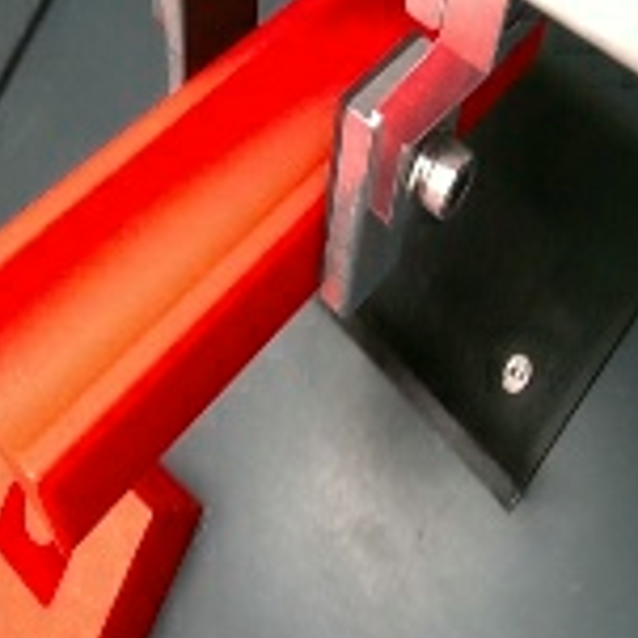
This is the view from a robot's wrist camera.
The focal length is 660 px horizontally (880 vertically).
**Question:** Measure the straight-line distance from the point at (221, 86) to the point at (361, 542). In m, please.
**Answer:** 0.191

**Question:** Which of the point at (551, 120) and the point at (221, 86) is the camera farther from?
**Answer:** point at (551, 120)

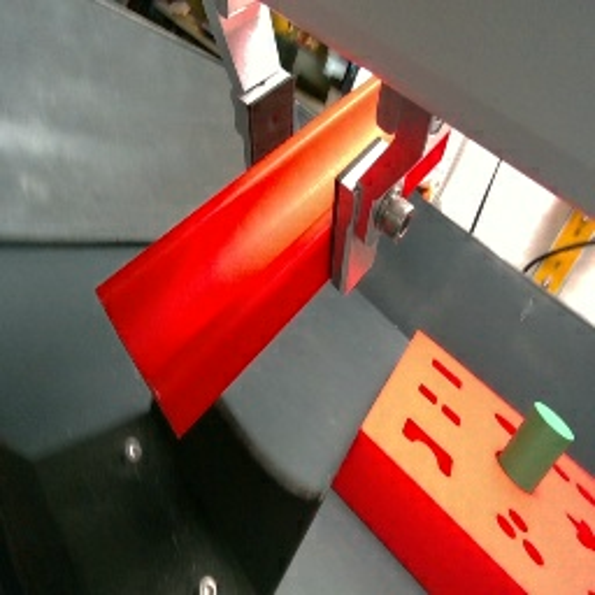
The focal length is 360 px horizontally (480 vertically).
**Question:** Measure the straight-line distance from the point at (331, 331) to the point at (303, 500). In m, please.
**Answer:** 0.297

**Question:** Which of the point at (331, 331) and the point at (259, 47) is the camera farther from?
**Answer:** point at (331, 331)

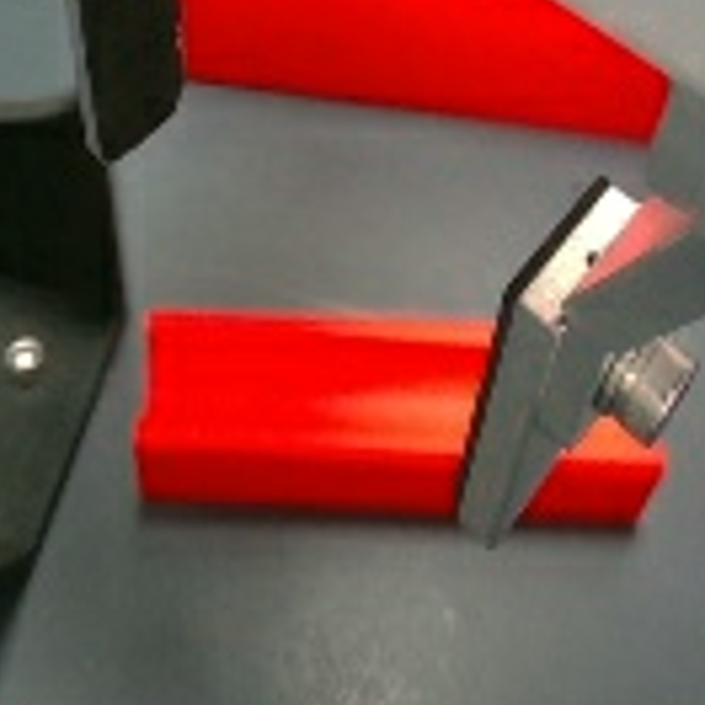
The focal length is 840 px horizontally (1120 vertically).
**Question:** Measure the straight-line distance from the point at (526, 360) to the point at (296, 280). In m, please.
**Answer:** 0.179

**Question:** Which of the point at (504, 248) and the point at (659, 542) is the camera farther from?
**Answer:** point at (504, 248)

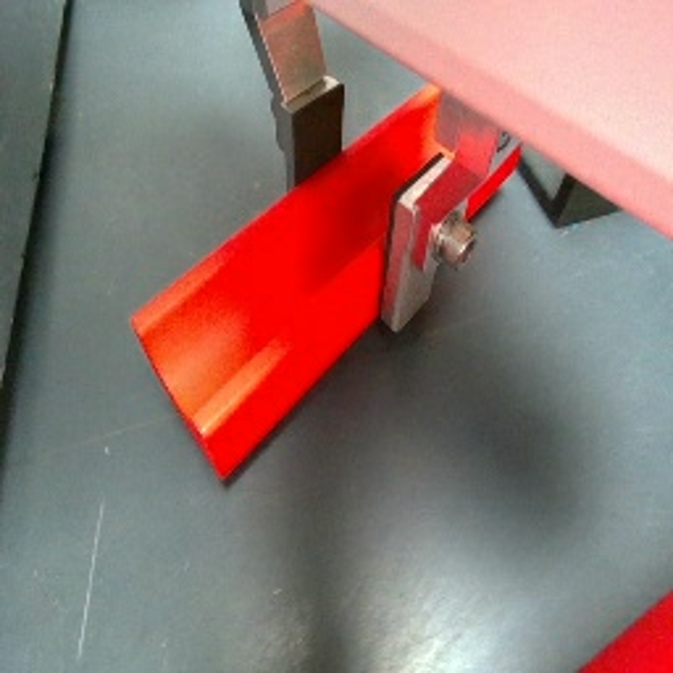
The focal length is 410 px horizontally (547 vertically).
**Question:** Measure the straight-line distance from the point at (477, 571) to the point at (469, 427). In m, please.
**Answer:** 0.033

